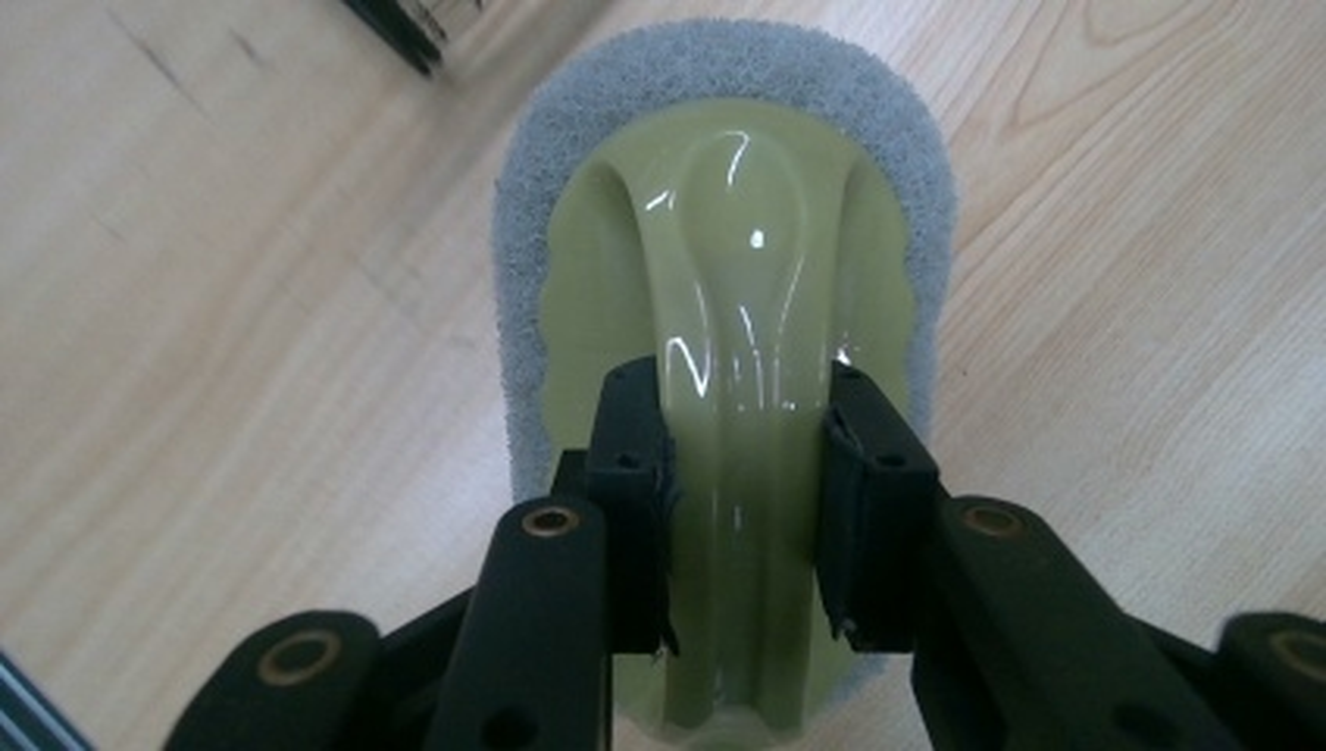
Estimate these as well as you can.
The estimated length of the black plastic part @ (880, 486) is 37 millimeters.
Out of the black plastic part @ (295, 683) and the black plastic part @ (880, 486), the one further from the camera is the black plastic part @ (880, 486).
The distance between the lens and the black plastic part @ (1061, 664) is 64 millimeters.
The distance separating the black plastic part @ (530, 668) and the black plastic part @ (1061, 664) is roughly 50 millimeters.
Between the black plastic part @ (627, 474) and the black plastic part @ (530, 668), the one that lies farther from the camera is the black plastic part @ (627, 474).
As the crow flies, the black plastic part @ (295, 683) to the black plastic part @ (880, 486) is 72 millimeters.
